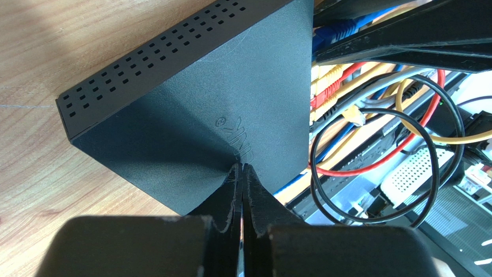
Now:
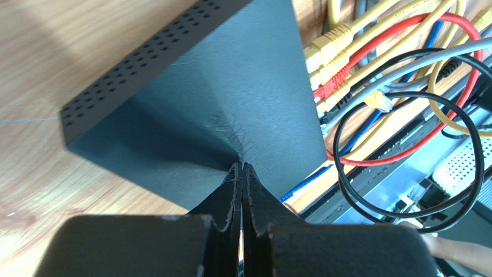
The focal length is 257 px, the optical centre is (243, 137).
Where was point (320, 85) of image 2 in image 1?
[314, 96]
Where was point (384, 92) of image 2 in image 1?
[359, 107]
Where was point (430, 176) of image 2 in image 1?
[378, 187]
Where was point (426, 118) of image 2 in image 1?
[384, 134]
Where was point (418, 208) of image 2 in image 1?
[366, 215]
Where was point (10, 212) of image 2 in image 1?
out of view
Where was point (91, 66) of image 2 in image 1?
[99, 53]
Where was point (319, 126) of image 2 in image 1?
[308, 133]
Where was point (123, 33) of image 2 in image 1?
[139, 22]
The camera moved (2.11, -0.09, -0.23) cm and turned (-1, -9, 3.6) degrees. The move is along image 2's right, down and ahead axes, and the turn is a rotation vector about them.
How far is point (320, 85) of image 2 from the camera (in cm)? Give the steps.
In image 1: (314, 96)
Lens distortion: small
Corrected for the turn = (314, 96) rotated by (1, 9, -3.6) degrees = (357, 83)
Shift in x = 357 - 320 = 37 px
Pixels from centre = 357 - 243 = 114 px
Depth = (focal length · move right - pixels from centre · move ahead) / shift = (257 · 2.11 - 114 · (-0.23)) / 37 = (542.27 - (-26.22)) / 37 = 568.49 / 37 = 15.4 cm
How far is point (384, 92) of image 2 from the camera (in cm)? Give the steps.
In image 1: (359, 107)
Lens distortion: small
Corrected for the turn = (359, 107) rotated by (1, 9, -3.6) degrees = (410, 90)
Shift in x = 410 - 384 = 26 px
Pixels from centre = 410 - 243 = 167 px
Depth = (focal length · move right - pixels from centre · move ahead) / shift = (257 · 2.11 - 167 · (-0.23)) / 26 = (542.27 - (-38.41)) / 26 = 580.68 / 26 = 22.3 cm
